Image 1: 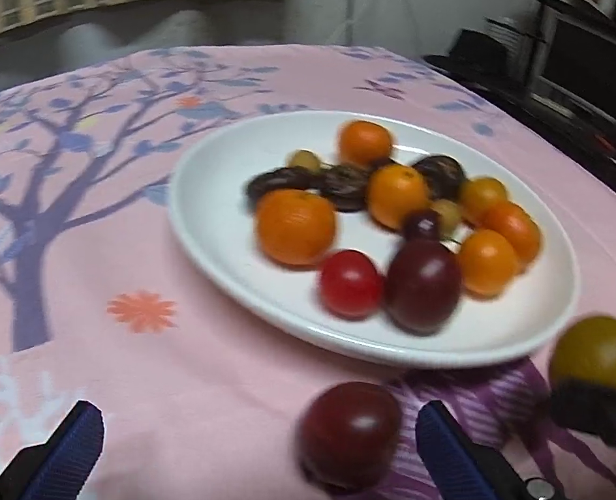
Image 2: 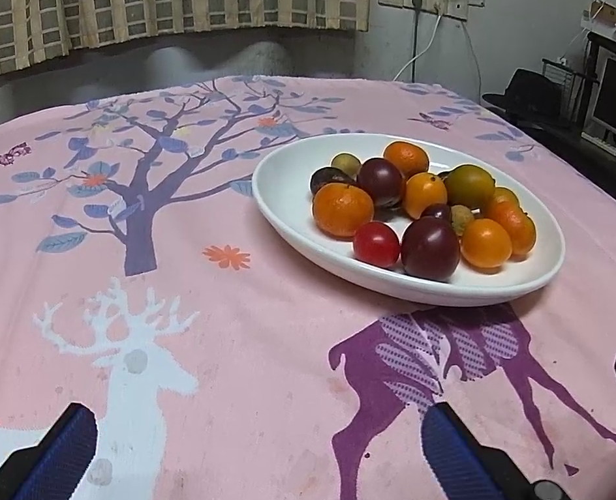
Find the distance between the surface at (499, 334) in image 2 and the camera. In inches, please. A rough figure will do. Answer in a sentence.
The scene depth at the surface at (499, 334) in image 2 is 9 inches.
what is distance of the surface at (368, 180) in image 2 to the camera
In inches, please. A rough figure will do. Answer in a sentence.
The distance from the camera to the surface at (368, 180) in image 2 comes out to 12 inches.
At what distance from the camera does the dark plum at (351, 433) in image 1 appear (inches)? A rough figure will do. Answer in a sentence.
The distance between the lens and the dark plum at (351, 433) in image 1 is 5 inches.
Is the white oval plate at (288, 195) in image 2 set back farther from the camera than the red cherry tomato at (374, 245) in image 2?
Yes
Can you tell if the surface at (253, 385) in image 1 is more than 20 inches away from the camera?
No
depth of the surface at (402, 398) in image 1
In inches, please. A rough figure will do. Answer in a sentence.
The camera is separated from the surface at (402, 398) in image 1 by 6 inches.
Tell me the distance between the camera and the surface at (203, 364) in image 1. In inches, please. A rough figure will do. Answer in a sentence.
The distance from the camera to the surface at (203, 364) in image 1 comes out to 6 inches.
